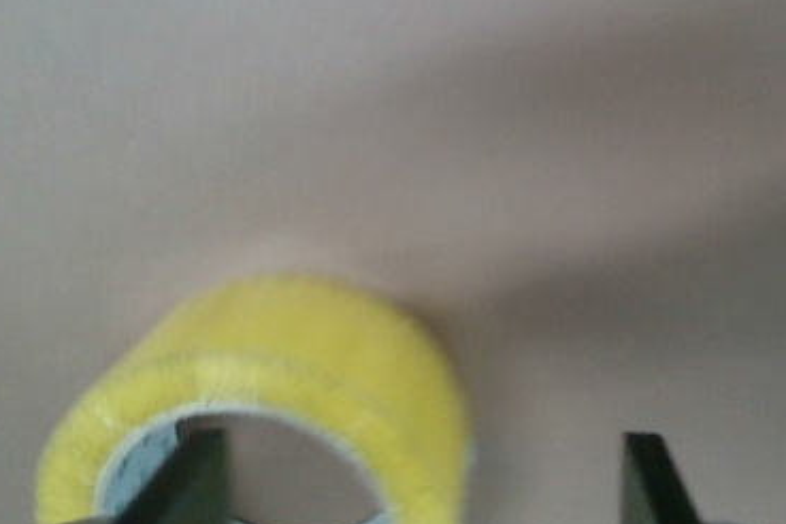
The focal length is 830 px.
For pointing at the tape at x=314, y=354, the required shift in the wrist image is up.
Relative to the gripper, the tape at x=314, y=354 is on the left.
For the fingertips to be even with the tape at x=314, y=354, the arm must advance 3 cm.
